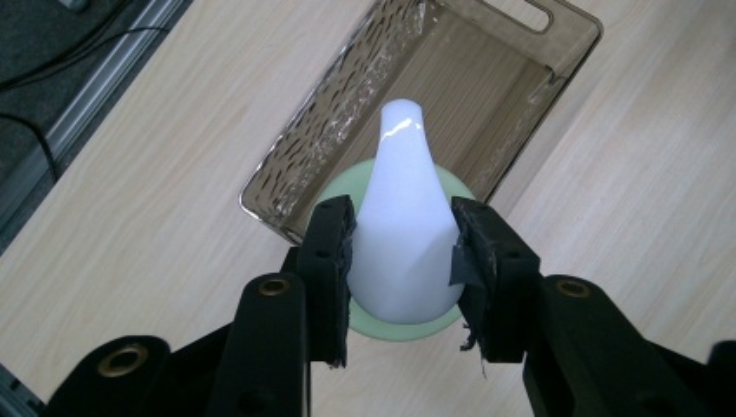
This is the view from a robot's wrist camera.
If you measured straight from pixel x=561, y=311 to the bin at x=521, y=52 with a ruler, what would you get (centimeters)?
34.5 centimeters

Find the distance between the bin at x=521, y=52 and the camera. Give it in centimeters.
34.8 centimeters

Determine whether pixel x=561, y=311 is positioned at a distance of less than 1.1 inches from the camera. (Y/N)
N

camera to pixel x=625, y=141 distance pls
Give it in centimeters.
33.5 centimeters

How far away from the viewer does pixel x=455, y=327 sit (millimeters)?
336 millimeters

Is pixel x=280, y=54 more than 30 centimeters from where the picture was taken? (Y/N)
Y

